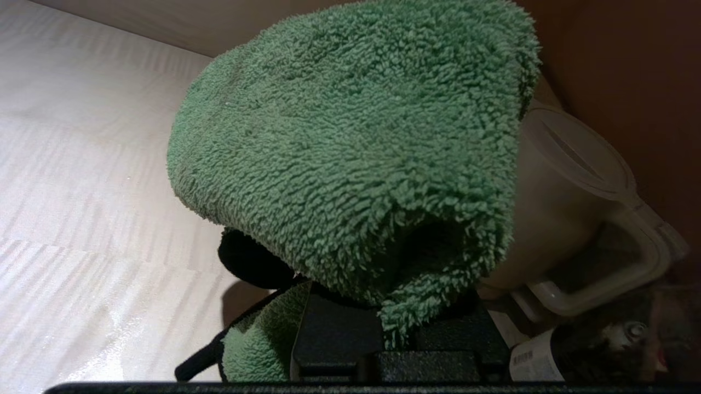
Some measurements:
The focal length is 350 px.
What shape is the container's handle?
A curved loop
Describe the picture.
A black gripper holds a fuzzy green cloth above a pale wood-grain surface, with a whitish plastic container with a handle on the right.
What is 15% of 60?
15% of 60 is 9.
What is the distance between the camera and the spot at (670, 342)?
about 21.8cm
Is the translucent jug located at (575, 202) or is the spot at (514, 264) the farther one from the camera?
the spot at (514, 264)
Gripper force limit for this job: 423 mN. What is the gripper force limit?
The gripper force limit is 423 mN.
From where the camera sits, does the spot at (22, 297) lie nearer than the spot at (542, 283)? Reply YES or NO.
YES
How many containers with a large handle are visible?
Just one
